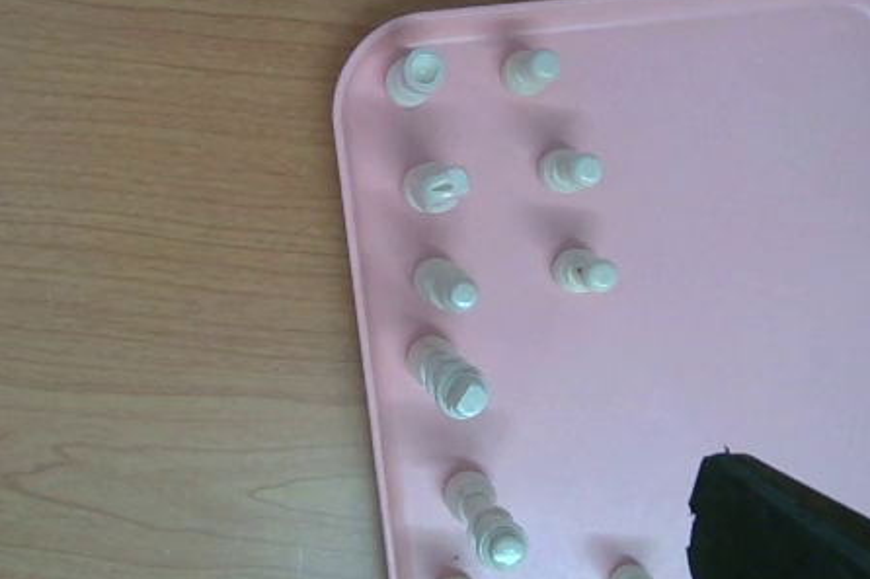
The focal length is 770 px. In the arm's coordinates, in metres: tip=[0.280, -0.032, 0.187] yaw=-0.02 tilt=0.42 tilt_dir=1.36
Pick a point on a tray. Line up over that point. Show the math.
Tray: pixel (732, 262)
Where the gripper would land: (298, 314)
Gap right in the picture ≈ 0.160 m
Gap up in the picture ≈ 0.016 m
Picture right, in the arm's axes = (cos(yaw), sin(yaw)) = (cos(-0.02), sin(-0.02)) = (1.000, -0.020)
Picture up, in the arm's axes = (-sin(yaw), cos(yaw)) = (0.020, 1.000)
Move = gap right × picture right + gap up × picture up = 0.160 × (1.000, -0.020) + 0.016 × (0.020, 1.000) = (0.160, 0.013) m
New position = tip + move = (0.280, -0.032) + (0.160, 0.013) = (0.440, -0.019) m
Length of the move = √(0.160² + 0.013²) = 0.161 m
Lined up already (within 0.02 m)? 0.161 ≥ 0.02, so no
